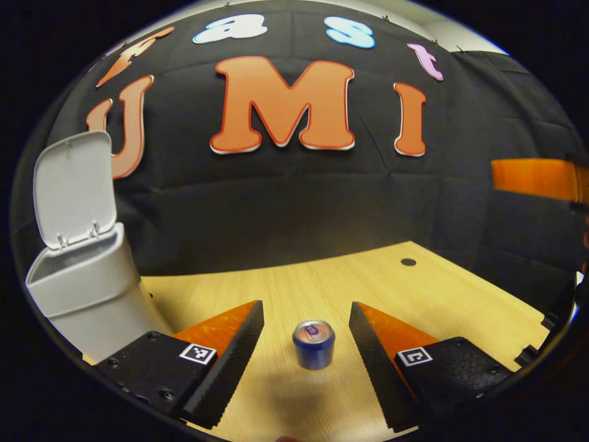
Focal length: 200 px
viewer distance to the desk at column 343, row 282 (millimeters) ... 531
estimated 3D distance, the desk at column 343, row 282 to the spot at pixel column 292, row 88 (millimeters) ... 619
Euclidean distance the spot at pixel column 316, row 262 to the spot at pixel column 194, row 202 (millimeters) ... 441
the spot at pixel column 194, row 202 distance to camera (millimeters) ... 486
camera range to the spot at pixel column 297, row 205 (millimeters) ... 542
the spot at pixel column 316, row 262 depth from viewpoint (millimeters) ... 649
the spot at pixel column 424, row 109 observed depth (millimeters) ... 463
